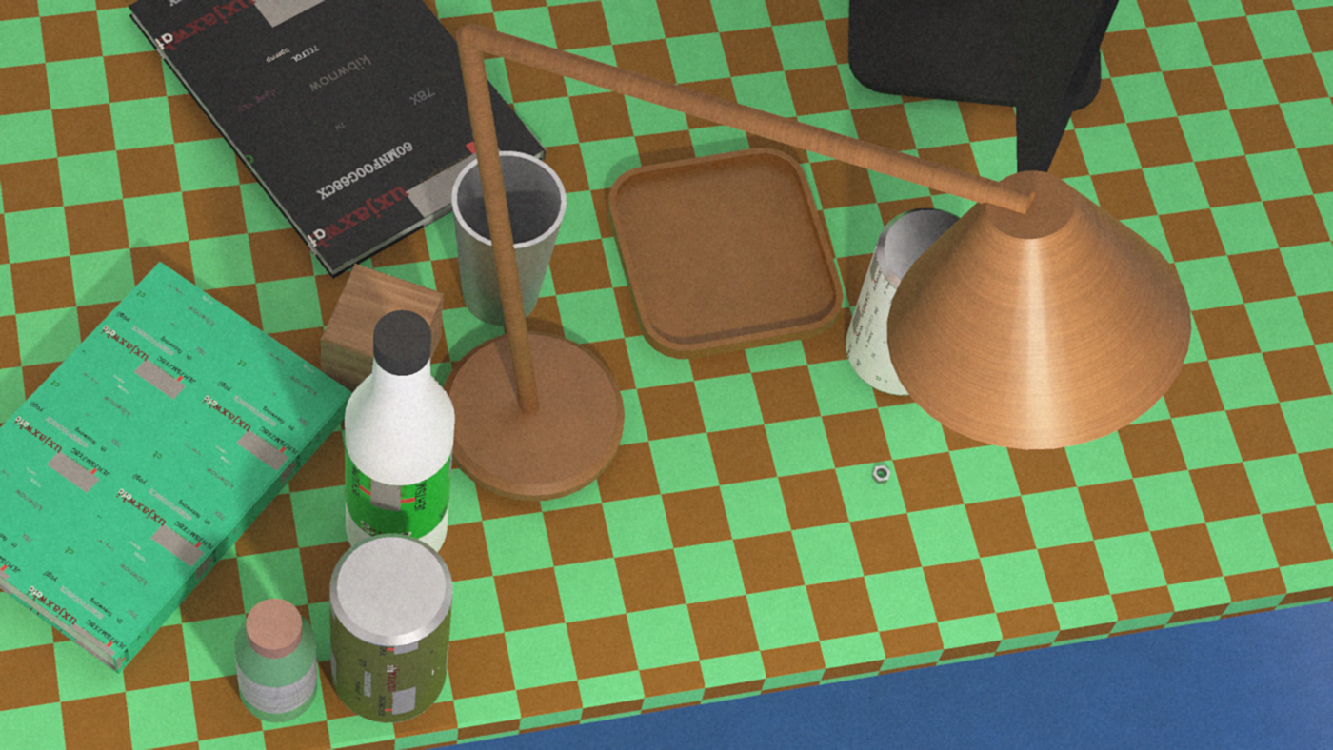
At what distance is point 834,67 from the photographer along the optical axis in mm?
1781

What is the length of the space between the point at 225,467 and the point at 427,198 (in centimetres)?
22.9

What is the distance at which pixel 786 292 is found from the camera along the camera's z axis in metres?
1.690

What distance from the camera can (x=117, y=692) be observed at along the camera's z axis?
1.522 meters

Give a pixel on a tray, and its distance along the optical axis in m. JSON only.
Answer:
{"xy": [724, 253], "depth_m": 1.699}

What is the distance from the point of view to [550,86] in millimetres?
1750

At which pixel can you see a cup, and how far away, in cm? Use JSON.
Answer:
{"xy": [528, 222], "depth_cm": 163.8}

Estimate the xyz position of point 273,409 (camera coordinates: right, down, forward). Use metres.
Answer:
(-0.234, 0.021, 1.593)

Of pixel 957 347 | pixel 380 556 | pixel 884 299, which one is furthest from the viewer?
pixel 884 299

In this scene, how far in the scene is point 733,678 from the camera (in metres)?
1.565

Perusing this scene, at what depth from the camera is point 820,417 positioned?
1.653 metres

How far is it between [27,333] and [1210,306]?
0.744 meters

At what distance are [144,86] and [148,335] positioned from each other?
0.197 meters

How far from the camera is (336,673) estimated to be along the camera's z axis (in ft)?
4.936

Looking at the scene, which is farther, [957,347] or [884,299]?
[884,299]

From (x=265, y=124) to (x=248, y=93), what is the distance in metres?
0.026

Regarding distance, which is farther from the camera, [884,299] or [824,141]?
[884,299]

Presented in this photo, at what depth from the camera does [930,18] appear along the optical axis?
1795 mm

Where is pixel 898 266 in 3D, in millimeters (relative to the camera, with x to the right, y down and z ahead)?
(136, -64, 1567)
